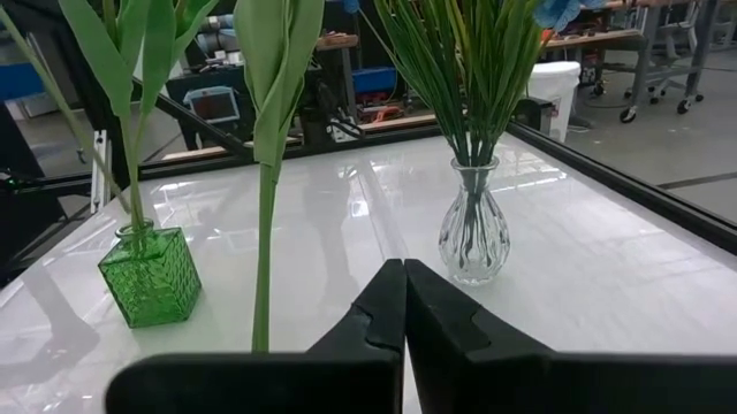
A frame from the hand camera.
If you measured straight from point x=128, y=358 to point x=455, y=90 with a ruler, what would you get in centimeters? About 32.9 cm.
Where along the depth axis is point x=650, y=280, counting from the camera in centimeters? About 31.2 cm.
Give the depth of point x=527, y=175 relative to the camera. (in centimeters) About 52.6 cm.
how far point x=225, y=110 from point x=650, y=280
(in centimeters) About 265.7 cm.
Of point x=128, y=358 and point x=637, y=239, which has the smaller depth? Point x=128, y=358.
Would point x=225, y=110 be farther from the viewpoint than point x=455, y=90? Yes or no? Yes.
